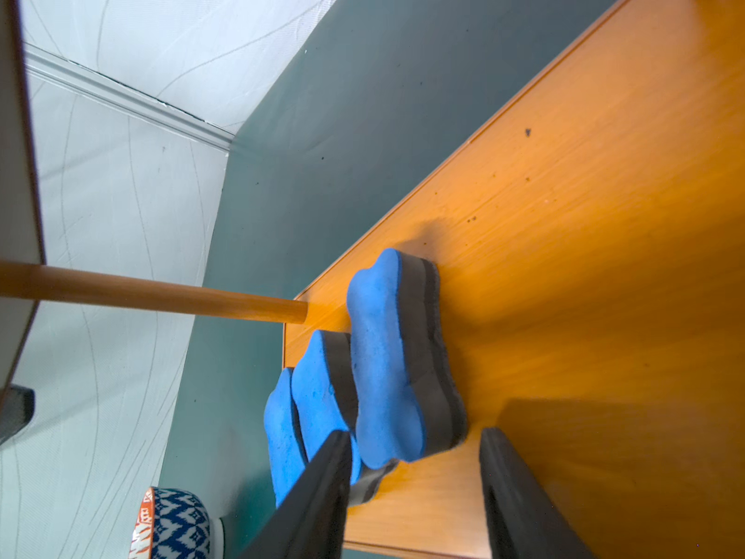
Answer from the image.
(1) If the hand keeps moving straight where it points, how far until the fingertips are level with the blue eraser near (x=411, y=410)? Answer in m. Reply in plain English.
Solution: For the fingertips to be even with the blue eraser near (x=411, y=410), the arm must advance 0.011 metres.
